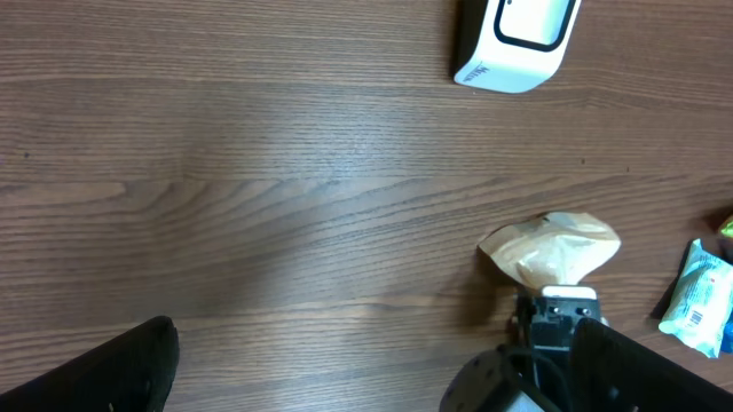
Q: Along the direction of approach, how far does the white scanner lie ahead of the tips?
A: Only counting the approach direction, the white scanner is forward of the fingertip plane by 29.0 cm.
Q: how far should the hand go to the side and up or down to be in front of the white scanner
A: You point straight at the white scanner after moving 13.0 cm right and 6.9 cm up.
